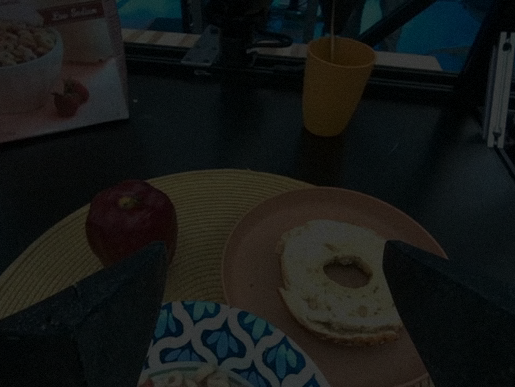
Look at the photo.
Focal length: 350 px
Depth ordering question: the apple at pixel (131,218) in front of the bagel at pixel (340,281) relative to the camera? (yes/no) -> yes
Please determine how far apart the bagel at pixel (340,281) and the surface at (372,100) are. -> Close to 34.7 cm.
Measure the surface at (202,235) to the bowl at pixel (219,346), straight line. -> It's about 12.0 cm.
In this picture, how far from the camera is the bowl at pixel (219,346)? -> It's roughly 22.2 cm from the lens.
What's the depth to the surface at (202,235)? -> About 32.3 cm.
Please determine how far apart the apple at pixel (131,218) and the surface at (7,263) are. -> I get 15.1 cm.
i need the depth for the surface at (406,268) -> The surface at (406,268) sits about 9.5 cm away.
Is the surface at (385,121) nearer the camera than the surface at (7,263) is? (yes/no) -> no
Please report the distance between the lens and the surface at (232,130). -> I'd say 45.7 cm.
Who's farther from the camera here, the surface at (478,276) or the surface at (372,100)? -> Looks like the surface at (372,100).
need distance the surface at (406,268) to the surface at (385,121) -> 44.0 cm or so.
